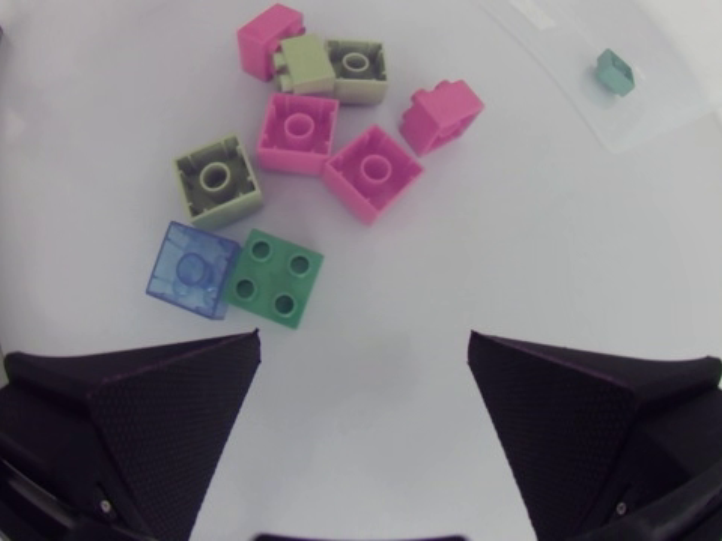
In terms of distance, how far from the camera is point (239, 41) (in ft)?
0.46

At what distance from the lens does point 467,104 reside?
0.471ft

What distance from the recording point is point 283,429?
137mm

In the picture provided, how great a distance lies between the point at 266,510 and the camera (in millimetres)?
128

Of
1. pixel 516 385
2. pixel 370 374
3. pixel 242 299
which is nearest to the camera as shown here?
pixel 516 385

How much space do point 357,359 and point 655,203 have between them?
26.5 centimetres

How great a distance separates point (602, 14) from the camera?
252mm

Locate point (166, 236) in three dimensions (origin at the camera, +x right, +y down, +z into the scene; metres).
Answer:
(-0.079, -0.013, 0.122)

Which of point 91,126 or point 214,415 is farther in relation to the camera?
point 91,126

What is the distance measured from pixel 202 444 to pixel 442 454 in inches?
4.73

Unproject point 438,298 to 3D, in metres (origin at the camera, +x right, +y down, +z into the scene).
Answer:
(0.036, 0.013, 0.157)

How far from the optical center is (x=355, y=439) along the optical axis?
141 mm

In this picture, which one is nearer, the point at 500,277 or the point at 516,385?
the point at 516,385

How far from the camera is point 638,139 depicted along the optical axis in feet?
0.69

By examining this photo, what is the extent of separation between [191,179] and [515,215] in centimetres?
16.3

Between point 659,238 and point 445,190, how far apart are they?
0.648 ft

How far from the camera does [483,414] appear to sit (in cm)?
15.2

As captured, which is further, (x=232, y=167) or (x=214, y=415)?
(x=232, y=167)

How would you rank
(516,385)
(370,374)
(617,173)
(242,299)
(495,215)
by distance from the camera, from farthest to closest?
(617,173)
(495,215)
(370,374)
(242,299)
(516,385)

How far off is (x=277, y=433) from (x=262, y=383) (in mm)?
24

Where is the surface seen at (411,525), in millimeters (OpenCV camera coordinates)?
(24, 130, 137)

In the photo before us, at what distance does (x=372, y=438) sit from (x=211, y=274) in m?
0.10

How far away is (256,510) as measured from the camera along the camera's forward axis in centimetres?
12.8
